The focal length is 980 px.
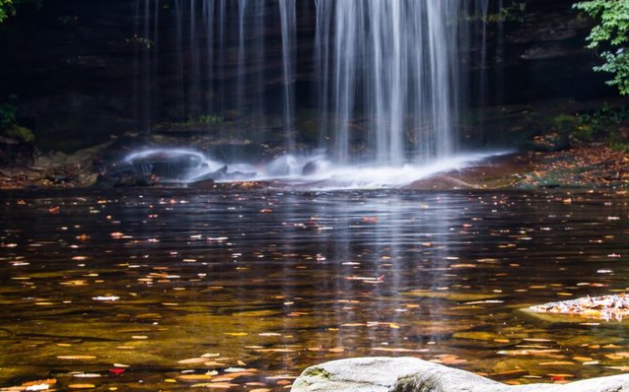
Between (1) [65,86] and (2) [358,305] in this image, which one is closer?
(2) [358,305]

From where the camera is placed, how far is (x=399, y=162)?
2211cm

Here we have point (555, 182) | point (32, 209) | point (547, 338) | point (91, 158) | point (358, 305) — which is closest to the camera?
point (547, 338)

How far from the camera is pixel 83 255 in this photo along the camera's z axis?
922 cm

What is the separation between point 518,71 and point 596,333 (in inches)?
731

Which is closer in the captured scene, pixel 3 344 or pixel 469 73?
pixel 3 344

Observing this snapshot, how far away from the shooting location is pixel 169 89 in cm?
2368

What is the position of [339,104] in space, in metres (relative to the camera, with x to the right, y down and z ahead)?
(0.59, -2.13, 22.81)

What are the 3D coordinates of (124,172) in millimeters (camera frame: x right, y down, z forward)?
(-4194, -534, 22313)

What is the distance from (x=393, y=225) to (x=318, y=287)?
5.17 metres

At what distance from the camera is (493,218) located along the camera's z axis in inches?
503

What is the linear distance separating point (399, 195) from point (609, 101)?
756 centimetres

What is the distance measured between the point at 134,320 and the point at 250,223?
6905 mm

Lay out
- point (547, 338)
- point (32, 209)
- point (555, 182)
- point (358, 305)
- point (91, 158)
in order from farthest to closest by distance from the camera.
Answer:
point (91, 158) > point (555, 182) > point (32, 209) > point (358, 305) > point (547, 338)

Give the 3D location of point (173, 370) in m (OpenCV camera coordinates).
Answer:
(-0.62, 0.78, 4.49)

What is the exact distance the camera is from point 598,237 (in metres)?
10.1

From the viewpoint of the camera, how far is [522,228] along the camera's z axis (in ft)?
37.3

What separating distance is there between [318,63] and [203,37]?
2.70 metres

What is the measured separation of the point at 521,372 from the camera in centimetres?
419

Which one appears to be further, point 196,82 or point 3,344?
point 196,82

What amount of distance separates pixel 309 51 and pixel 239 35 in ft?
5.36

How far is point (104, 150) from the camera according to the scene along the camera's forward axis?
2346cm

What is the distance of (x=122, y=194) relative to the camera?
18.7 meters
